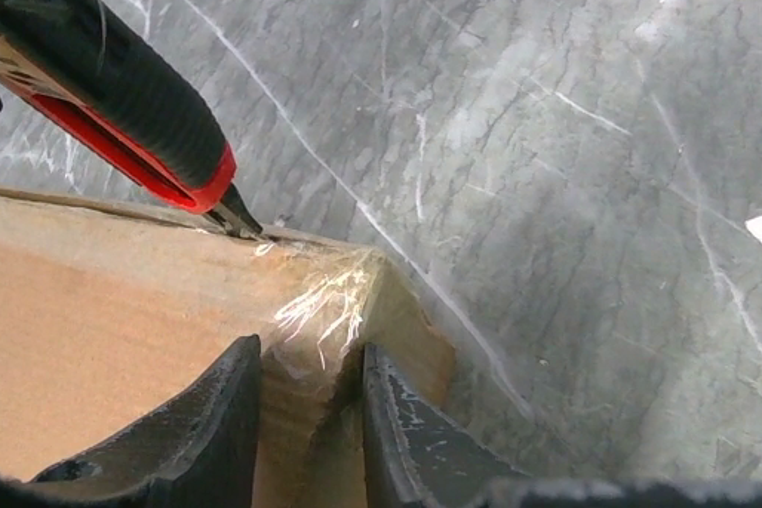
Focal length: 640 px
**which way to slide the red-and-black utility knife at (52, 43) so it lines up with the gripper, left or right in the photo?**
Right.

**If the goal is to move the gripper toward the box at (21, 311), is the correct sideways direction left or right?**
Left.

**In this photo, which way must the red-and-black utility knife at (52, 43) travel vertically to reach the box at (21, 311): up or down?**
Down.

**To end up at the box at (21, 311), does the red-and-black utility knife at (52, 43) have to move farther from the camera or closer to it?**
Farther.

